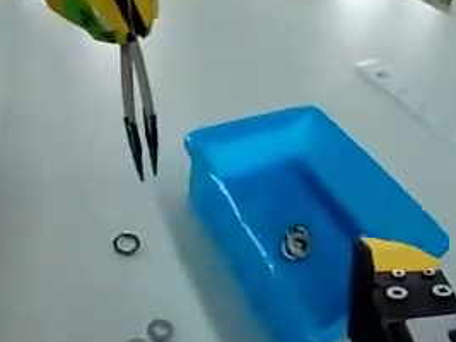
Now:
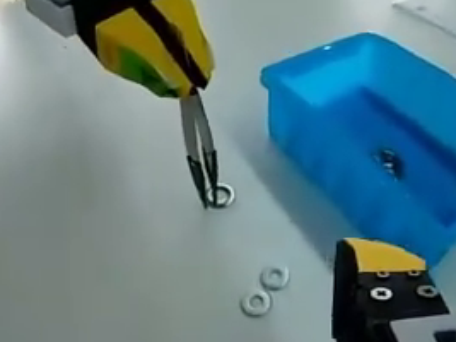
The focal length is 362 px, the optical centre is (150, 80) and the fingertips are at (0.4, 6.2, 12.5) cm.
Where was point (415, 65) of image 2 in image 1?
[348, 147]
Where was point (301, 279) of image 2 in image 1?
[185, 336]
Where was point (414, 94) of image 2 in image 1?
[343, 176]
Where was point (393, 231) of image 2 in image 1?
[278, 314]
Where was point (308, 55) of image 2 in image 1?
[240, 123]
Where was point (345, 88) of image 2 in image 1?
[275, 159]
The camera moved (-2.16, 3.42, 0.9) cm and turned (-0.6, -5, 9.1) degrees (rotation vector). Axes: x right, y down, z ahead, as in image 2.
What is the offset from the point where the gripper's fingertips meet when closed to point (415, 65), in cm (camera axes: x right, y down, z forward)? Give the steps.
Match in image 1: (348, 147)
Lens distortion: too large to triangulate
Depth ≈ 21.7 cm
Right of the camera ≈ 19.8 cm
Down from the camera ≈ -1.1 cm
From the fingertips = (right, down, depth) - fingertips = (19.8, -1.1, 21.7) - (0.4, 6.2, 12.5) = (19.4, -7.3, 9.2) cm
Would the fingertips close on that exact spot? no
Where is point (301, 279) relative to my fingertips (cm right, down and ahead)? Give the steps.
Match in image 1: (185, 336)
Lens distortion: too large to triangulate
Depth ≈ 15.6 cm
Right of the camera ≈ 7.8 cm
Down from the camera ≈ 10.4 cm
From the fingertips = (right, down, depth) - fingertips = (7.8, 10.4, 15.6) - (0.4, 6.2, 12.5) = (7.4, 4.2, 3.1) cm
Would the fingertips close on that exact spot? no
